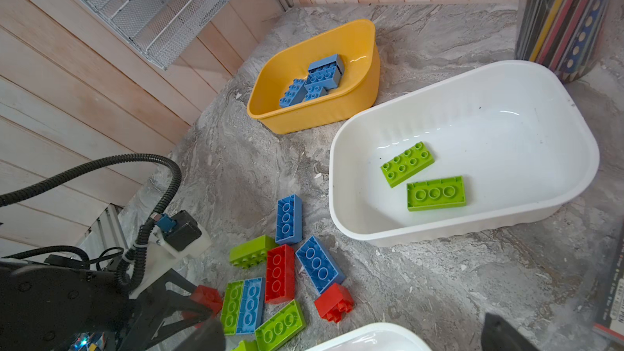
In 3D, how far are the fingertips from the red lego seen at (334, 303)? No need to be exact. 199 millimetres
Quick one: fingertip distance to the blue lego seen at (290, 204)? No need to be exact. 304 millimetres
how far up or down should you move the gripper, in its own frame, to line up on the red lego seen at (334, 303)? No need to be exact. Down 146 millimetres
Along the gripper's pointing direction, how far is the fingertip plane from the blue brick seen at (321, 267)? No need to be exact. 179 millimetres
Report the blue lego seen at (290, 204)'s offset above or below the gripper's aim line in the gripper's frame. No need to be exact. Down 112 millimetres
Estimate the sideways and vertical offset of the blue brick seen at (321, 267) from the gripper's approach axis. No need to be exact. Left 31 millimetres, down 141 millimetres
